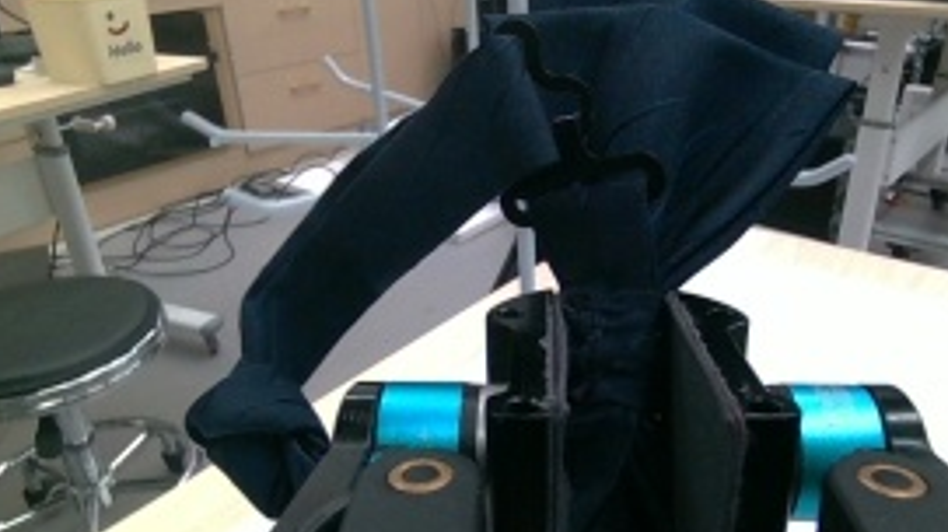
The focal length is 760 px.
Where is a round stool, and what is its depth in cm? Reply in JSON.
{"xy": [26, 348], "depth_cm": 96.1}
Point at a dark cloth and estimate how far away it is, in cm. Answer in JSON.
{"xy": [641, 103], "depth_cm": 9.7}
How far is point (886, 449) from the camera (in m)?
0.078
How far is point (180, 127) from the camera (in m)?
2.575
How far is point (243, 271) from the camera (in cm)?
214.0
